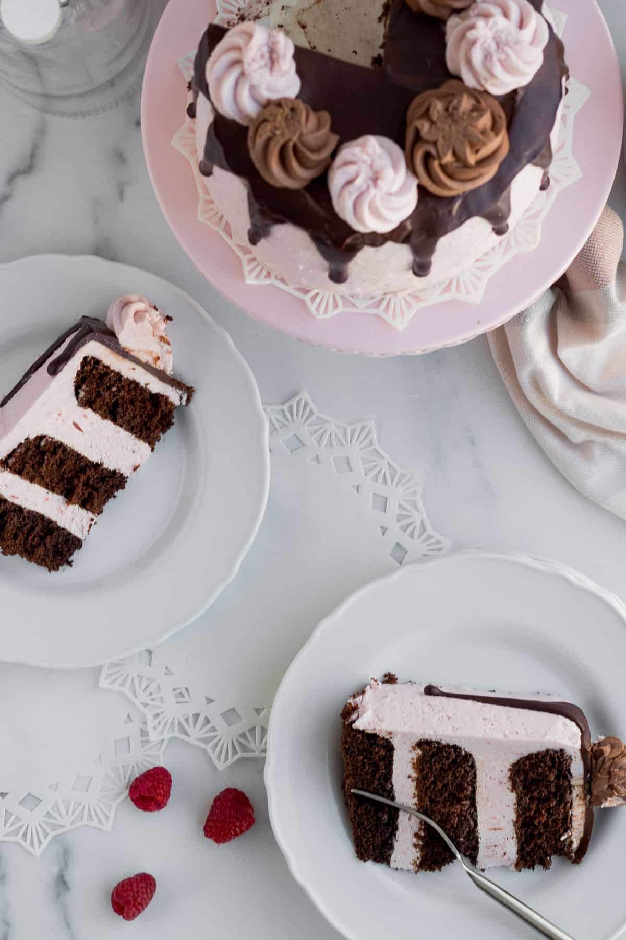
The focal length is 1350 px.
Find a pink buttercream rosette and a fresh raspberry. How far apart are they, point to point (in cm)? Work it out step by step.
Pink buttercream rosette: pixel (251, 71), depth: about 53.5 cm
Fresh raspberry: pixel (229, 816), depth: about 71.3 cm
Difference across the image: about 34.1 cm
Depth difference = 71.3 - 53.5 = 17.8 cm
Distance = sqrt(difference across the image^2 + depth difference^2) = sqrt(34.1^2 + 17.8^2) = 38.5 cm
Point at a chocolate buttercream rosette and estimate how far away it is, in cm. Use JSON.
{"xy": [455, 138], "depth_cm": 52.7}
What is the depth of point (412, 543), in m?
0.73
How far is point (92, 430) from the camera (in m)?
0.71
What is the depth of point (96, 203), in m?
0.73
